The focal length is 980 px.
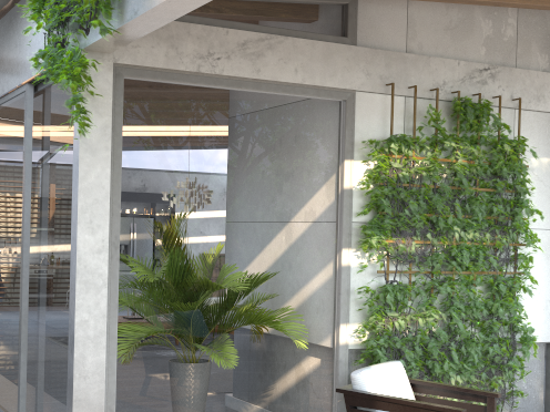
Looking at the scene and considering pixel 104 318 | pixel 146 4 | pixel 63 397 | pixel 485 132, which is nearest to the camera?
pixel 146 4

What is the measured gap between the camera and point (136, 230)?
6.54 meters

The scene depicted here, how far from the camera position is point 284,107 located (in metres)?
7.03

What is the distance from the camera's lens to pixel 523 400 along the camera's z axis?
8.01 metres

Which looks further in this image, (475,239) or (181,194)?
(475,239)

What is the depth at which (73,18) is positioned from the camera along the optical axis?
636 cm

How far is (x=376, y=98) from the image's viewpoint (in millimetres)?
7339

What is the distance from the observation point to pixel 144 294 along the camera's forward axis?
21.5ft

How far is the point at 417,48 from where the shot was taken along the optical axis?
751 centimetres

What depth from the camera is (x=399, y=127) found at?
7429 millimetres

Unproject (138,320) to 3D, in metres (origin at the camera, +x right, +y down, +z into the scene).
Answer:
(-0.90, 0.76, 6.53)

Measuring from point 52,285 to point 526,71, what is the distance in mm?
4076

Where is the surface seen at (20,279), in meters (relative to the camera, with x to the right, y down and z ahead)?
(-2.00, 0.58, 7.84)

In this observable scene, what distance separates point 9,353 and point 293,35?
352 centimetres

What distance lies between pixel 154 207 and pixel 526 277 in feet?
10.2

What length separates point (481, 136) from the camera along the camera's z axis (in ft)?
24.9

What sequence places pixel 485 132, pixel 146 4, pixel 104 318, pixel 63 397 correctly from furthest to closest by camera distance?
pixel 485 132
pixel 63 397
pixel 104 318
pixel 146 4

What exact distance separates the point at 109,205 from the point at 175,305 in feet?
2.68

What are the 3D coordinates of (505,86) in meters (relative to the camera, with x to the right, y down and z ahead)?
(1.84, -0.95, 7.83)

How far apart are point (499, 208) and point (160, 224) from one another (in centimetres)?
270

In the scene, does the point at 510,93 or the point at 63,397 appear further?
the point at 510,93

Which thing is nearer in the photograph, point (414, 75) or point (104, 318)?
point (104, 318)

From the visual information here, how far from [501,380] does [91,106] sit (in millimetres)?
3968
